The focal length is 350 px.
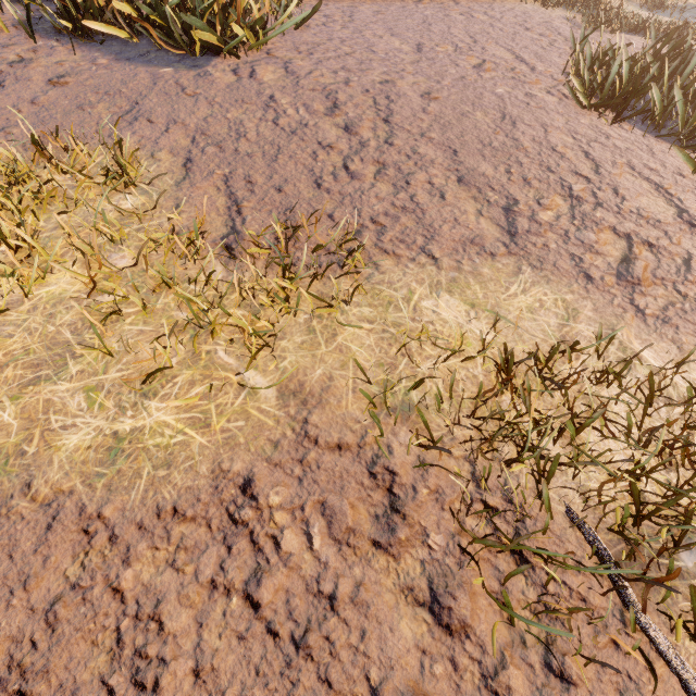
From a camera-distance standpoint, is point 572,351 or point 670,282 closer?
point 572,351

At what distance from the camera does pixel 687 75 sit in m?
5.36

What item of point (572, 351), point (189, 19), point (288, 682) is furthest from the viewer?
point (189, 19)

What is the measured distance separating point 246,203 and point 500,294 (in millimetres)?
2820

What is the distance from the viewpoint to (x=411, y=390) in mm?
2637

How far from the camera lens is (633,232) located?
3.80 m

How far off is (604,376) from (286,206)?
344 centimetres

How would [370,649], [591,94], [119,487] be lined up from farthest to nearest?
[591,94] → [119,487] → [370,649]

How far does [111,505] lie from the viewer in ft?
6.25

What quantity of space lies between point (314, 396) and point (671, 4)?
17097mm

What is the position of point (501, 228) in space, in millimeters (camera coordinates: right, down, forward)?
(1678, -1299, 3795)

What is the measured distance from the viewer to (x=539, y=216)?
3.90 metres

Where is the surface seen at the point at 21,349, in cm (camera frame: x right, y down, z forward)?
(-234, 1, 249)

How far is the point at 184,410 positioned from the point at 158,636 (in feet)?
3.92

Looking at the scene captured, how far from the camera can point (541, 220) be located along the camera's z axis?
12.7ft

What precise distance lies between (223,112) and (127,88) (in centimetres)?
133

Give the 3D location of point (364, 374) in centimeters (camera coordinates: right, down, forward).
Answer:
(13, 20, 259)

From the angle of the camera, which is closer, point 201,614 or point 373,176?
point 201,614

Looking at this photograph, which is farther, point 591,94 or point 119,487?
point 591,94

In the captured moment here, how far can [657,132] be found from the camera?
17.0 feet

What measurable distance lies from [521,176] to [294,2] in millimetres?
4536

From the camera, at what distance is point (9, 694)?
1.39m

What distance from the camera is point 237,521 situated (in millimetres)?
1933
